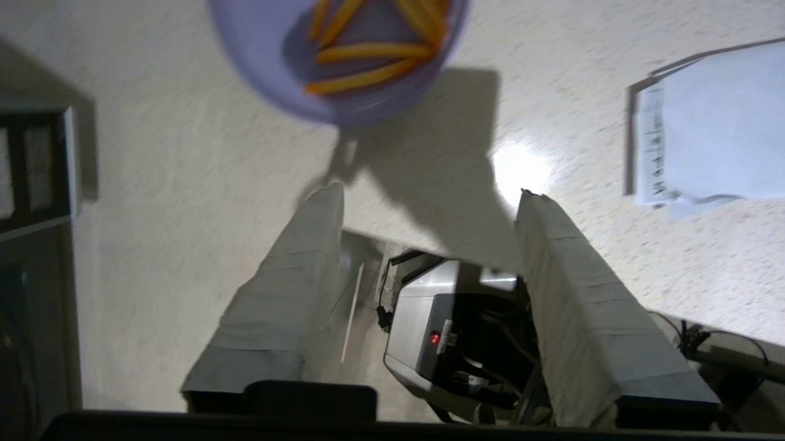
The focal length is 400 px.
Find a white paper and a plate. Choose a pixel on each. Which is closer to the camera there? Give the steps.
White paper: at (711, 122), depth ~ 27.6 cm
Plate: at (278, 70), depth ~ 32.1 cm
Compare the depths: 27.6 < 32.1
Closer: white paper
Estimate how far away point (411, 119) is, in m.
0.324
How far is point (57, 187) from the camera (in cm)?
33.2
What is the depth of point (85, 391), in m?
0.455
